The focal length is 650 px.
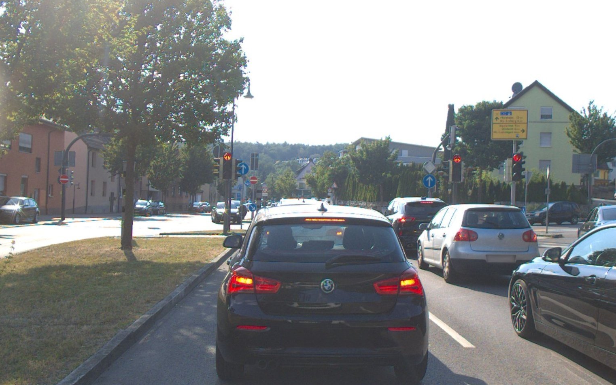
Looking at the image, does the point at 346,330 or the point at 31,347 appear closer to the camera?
the point at 346,330

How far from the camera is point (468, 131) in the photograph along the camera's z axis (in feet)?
175

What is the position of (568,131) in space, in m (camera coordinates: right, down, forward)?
(23.65, -5.25, 59.86)

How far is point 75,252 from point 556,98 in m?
62.4

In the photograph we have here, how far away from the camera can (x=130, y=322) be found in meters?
7.33

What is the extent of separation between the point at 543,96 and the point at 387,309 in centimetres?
6998

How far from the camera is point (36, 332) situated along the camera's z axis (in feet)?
21.6

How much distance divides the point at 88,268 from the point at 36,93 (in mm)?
6840

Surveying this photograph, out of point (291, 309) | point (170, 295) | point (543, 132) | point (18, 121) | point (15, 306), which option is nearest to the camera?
point (291, 309)

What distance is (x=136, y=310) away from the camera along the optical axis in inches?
314

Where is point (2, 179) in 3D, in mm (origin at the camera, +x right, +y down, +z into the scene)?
(-21026, -832, 44636)

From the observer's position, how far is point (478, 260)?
472 inches

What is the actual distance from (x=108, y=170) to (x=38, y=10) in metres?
62.7

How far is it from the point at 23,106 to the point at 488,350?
208 inches

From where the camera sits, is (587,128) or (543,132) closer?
(587,128)

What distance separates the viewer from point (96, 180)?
2485 inches

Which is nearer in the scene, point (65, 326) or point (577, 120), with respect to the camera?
point (65, 326)

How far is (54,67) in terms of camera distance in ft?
21.3

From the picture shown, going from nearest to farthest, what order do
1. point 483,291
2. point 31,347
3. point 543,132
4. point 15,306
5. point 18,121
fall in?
point 31,347, point 18,121, point 15,306, point 483,291, point 543,132

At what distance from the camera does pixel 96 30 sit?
6368 mm

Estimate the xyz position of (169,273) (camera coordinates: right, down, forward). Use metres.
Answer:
(-2.60, 1.44, 12.21)

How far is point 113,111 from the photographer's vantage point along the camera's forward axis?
17.3m

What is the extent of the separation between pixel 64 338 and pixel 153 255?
10.0 meters
